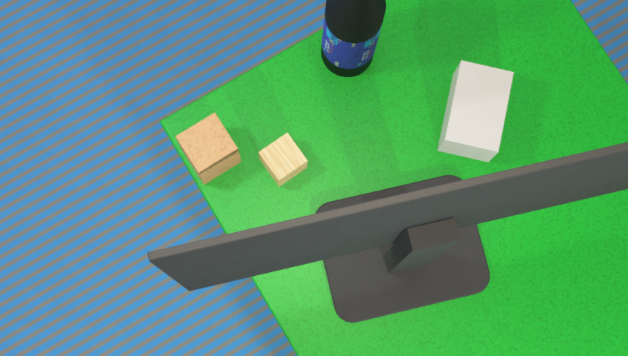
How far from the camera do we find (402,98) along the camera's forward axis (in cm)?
139.1

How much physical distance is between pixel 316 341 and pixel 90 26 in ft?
3.32

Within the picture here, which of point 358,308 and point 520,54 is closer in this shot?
point 358,308

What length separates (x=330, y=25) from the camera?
1.23 meters

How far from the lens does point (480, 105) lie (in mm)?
1319

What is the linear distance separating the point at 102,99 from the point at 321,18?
1.598 ft

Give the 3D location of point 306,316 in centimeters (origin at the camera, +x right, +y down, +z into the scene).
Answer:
(-1.1, 18.9, 132.9)

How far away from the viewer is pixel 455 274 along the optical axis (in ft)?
4.38

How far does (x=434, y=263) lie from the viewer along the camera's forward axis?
133.7cm

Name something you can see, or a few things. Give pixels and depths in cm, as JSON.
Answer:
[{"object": "block", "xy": [283, 159], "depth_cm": 132.0}, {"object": "monitor", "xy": [402, 226], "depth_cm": 105.4}]

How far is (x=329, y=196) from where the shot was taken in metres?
1.36

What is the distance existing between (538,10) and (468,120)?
0.23m

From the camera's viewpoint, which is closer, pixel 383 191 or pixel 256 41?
pixel 383 191

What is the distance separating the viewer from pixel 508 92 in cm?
132.4

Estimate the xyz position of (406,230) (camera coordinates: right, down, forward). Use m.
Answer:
(0.103, 0.058, 1.082)

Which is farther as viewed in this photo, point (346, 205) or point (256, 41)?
point (256, 41)

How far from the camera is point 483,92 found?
4.341 feet

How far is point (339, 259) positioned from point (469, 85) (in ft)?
0.97
